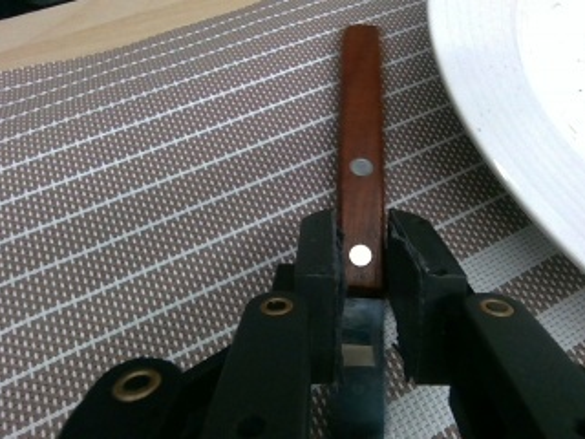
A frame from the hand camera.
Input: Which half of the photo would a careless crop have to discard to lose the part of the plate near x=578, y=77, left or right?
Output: Right.
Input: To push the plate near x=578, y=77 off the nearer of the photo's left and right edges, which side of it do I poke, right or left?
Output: Left.
